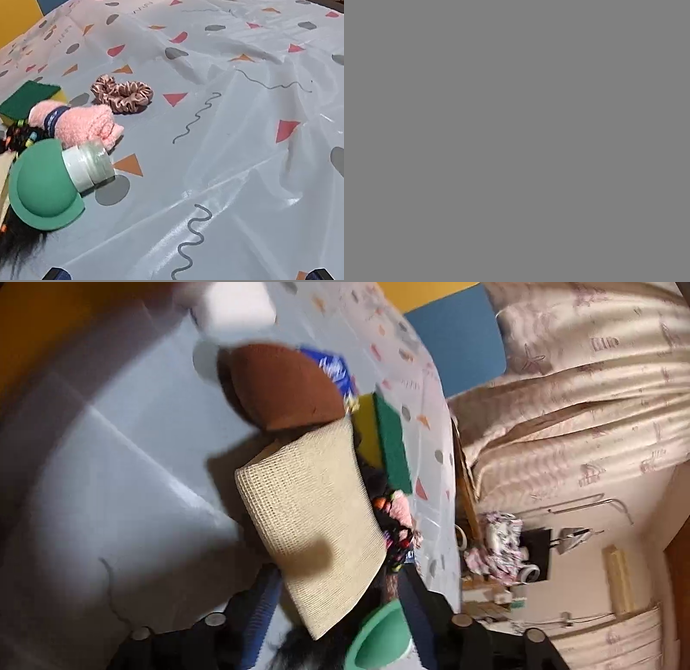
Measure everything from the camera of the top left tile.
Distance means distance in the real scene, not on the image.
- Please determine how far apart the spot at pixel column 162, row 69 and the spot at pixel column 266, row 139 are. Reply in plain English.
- In the real scene, the spot at pixel column 162, row 69 and the spot at pixel column 266, row 139 are separated by 0.174 m, point to point.
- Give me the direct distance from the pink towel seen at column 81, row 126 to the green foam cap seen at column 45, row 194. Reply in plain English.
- The distance separating the pink towel seen at column 81, row 126 and the green foam cap seen at column 45, row 194 is roughly 0.071 m.
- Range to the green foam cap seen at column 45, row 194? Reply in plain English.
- The green foam cap seen at column 45, row 194 lies at roughly 0.190 m from the camera.
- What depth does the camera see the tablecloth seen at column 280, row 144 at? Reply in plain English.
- The tablecloth seen at column 280, row 144 has a depth from the camera of 0.206 m.
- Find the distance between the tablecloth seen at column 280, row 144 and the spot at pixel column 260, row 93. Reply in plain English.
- The actual distance between the tablecloth seen at column 280, row 144 and the spot at pixel column 260, row 93 is close to 0.074 m.
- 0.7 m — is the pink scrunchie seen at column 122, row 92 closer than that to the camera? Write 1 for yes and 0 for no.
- 1
